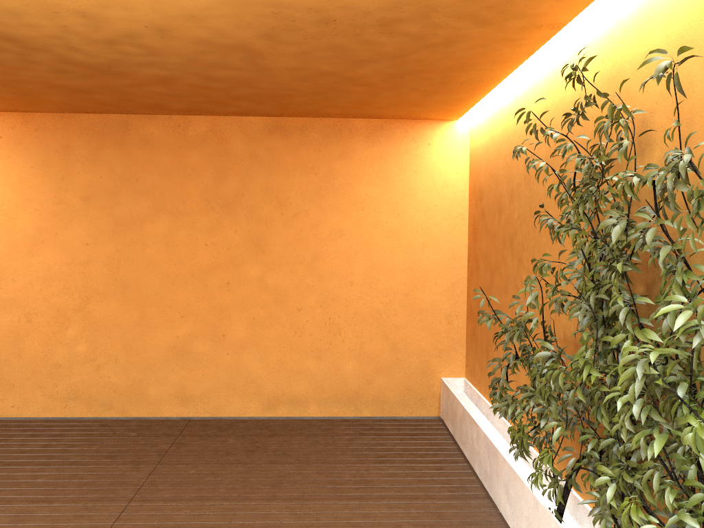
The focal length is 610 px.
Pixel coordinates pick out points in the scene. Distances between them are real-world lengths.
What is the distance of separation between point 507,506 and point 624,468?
71.8 inches

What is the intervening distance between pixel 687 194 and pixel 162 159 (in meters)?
5.11

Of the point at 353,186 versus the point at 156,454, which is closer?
the point at 156,454

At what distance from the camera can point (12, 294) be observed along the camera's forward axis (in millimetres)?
6002

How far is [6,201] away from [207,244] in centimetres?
199

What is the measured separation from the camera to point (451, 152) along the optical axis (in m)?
6.11

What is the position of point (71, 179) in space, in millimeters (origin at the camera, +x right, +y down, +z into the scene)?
(-2745, -825, 5973)

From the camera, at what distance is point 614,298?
6.60 ft

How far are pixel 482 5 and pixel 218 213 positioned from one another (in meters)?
3.66

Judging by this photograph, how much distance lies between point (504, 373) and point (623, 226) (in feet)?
4.69

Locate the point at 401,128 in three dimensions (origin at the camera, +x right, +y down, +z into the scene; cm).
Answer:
(49, -135, 608)

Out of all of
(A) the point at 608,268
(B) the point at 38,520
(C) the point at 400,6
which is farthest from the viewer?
(B) the point at 38,520

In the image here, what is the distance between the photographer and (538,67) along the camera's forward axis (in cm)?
413

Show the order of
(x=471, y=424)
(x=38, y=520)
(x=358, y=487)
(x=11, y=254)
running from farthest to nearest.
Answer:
(x=11, y=254) > (x=471, y=424) > (x=358, y=487) > (x=38, y=520)

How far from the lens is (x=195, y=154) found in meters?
6.01

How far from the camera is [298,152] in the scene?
6.05m

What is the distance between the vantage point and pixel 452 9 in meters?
3.11

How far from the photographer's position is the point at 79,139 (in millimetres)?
5957

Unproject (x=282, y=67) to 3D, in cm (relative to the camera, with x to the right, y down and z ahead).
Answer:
(-48, -136, 424)

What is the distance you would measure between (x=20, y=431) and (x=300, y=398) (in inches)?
102

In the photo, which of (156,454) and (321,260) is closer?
(156,454)

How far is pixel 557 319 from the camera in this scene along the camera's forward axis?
3.75 meters

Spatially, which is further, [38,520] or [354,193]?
[354,193]
